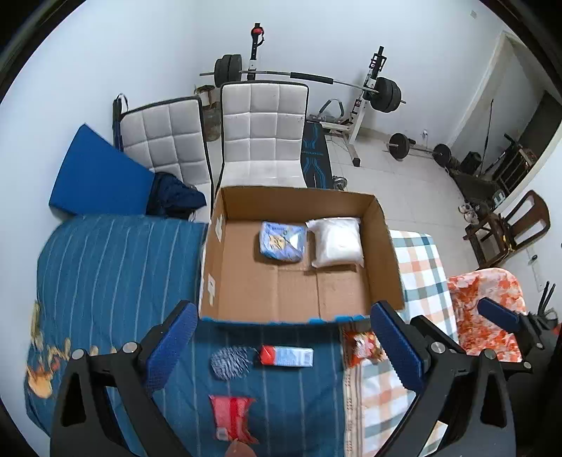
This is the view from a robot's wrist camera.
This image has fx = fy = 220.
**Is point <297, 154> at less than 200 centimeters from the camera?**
yes

